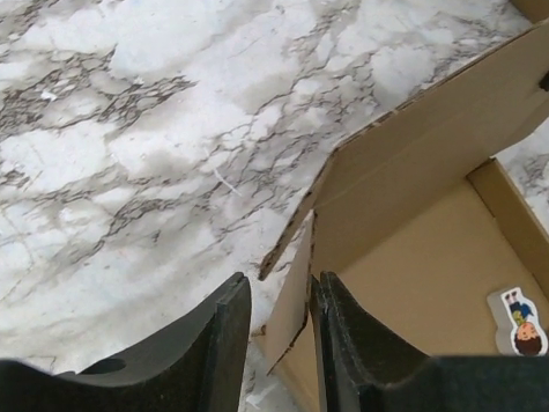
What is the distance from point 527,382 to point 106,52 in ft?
1.09

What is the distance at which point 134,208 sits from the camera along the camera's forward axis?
27.9 cm

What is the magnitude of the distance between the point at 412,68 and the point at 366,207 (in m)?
0.22

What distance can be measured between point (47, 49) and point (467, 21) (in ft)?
1.16

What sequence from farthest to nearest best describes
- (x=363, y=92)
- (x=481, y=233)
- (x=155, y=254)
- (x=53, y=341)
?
1. (x=363, y=92)
2. (x=481, y=233)
3. (x=155, y=254)
4. (x=53, y=341)

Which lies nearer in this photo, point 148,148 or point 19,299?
point 19,299

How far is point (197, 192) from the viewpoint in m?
0.29

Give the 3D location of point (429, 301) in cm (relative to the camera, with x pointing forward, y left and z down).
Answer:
(29.4, -10.4, 6.4)

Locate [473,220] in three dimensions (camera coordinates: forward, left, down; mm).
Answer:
(320, -145, 10)

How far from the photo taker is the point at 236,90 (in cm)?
32.8

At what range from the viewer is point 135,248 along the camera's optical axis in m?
0.27

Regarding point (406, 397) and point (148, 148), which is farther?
point (148, 148)

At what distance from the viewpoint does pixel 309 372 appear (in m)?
0.26

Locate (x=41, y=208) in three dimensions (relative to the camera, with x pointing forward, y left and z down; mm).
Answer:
(266, 133, 2)

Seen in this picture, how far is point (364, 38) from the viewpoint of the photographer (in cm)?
37.8

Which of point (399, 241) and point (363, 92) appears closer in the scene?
point (399, 241)

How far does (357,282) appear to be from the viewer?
11.25 inches

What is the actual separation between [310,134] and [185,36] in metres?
0.11

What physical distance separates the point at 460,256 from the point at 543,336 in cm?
7.6

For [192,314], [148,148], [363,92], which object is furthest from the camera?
[363,92]

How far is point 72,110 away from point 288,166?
0.464ft

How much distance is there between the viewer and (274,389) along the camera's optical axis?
259 millimetres

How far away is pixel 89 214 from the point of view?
0.27m
